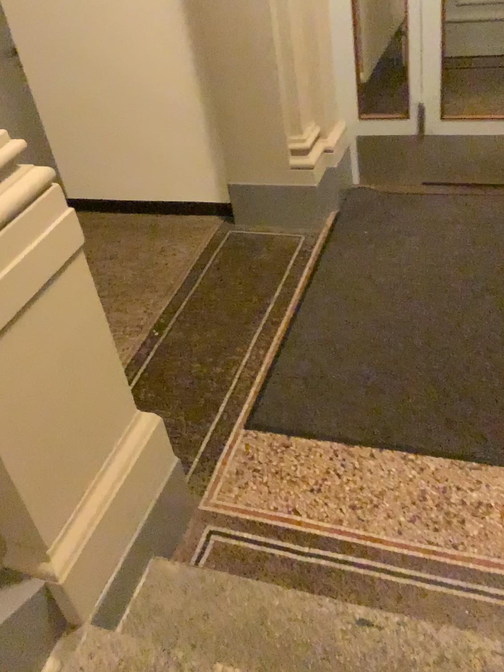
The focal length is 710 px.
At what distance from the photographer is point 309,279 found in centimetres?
364

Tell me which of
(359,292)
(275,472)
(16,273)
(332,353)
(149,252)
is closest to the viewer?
(16,273)

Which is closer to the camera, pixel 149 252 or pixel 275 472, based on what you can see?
pixel 275 472

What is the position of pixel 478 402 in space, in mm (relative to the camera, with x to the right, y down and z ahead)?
(885, 260, 2786)

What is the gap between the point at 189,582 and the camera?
224 centimetres

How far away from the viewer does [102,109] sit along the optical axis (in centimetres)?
409

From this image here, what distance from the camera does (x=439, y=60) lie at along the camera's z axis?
3822mm

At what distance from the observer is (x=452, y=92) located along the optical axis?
4286 millimetres

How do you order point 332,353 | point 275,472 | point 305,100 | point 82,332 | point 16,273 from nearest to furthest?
point 16,273
point 82,332
point 275,472
point 332,353
point 305,100

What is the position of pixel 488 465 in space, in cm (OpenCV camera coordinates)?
(84, 46, 256)

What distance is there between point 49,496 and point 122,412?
1.30 feet

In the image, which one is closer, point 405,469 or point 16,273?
point 16,273

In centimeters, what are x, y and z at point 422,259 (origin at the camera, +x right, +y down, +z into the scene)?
(87, -39, 361)

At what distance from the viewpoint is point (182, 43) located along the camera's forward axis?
12.0 feet

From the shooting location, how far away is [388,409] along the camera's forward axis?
9.30 feet

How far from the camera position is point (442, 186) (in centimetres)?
411

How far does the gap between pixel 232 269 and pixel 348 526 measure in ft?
5.76

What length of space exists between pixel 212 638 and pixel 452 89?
141 inches

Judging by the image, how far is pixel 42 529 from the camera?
1.88 m

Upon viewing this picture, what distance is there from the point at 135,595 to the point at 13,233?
46.5 inches

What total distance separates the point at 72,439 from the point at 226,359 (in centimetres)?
138

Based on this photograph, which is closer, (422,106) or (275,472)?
(275,472)

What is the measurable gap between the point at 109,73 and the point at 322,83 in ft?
3.92
